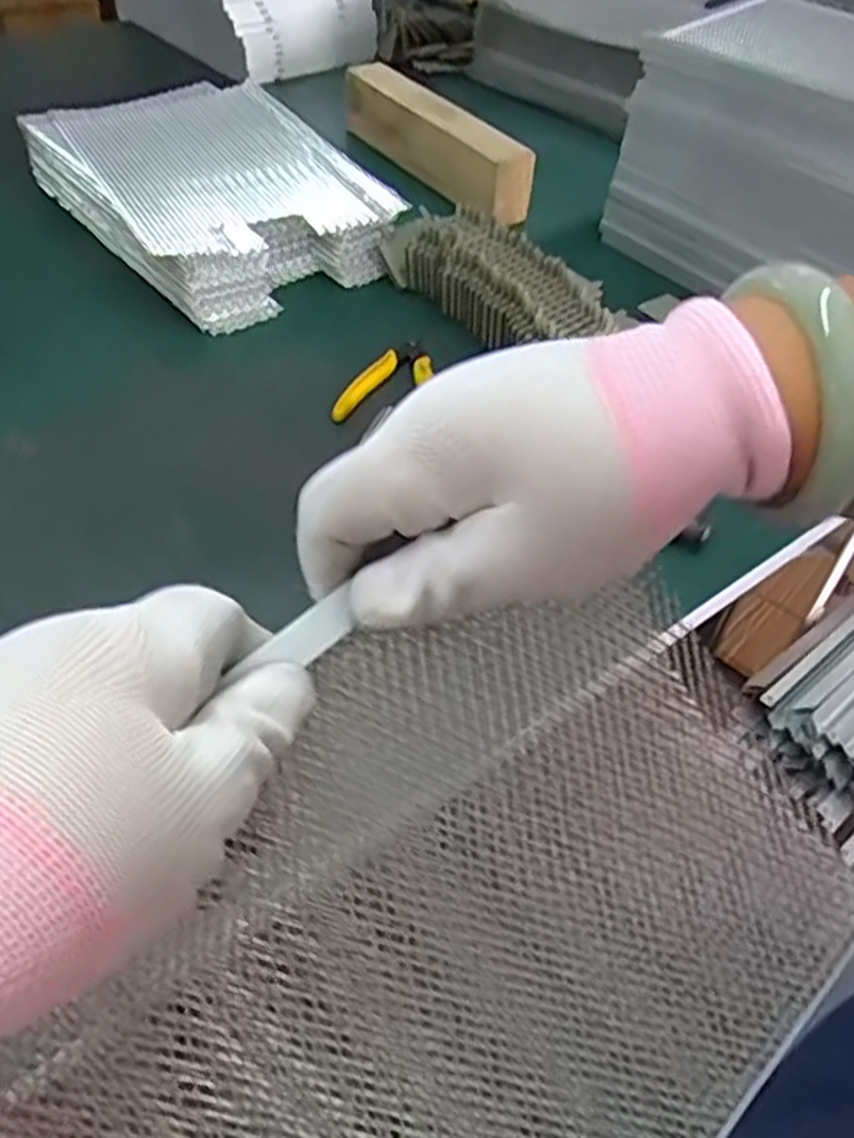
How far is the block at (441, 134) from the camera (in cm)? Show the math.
Edge pixels: (347, 89), (531, 200)
True span ≈ 22.5 cm
Span in pixels = √((531 - 347)² + (200 - 89)²) = 215 px
Focal length ≈ 860 px
Depth = focal length × true span / span in pixels = 860 × 22.5 / 215 = 90.0 cm
